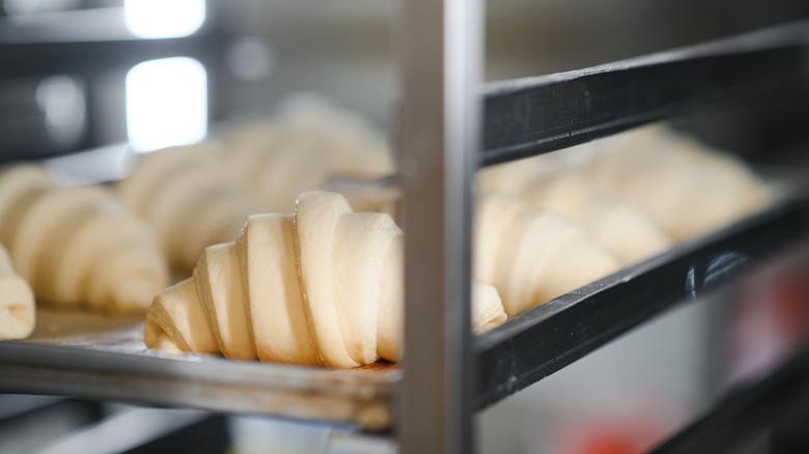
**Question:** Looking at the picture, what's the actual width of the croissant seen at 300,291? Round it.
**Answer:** 7 cm.

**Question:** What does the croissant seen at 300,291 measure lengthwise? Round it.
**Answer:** 14 cm.

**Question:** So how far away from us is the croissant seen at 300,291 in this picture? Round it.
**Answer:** 60 cm.

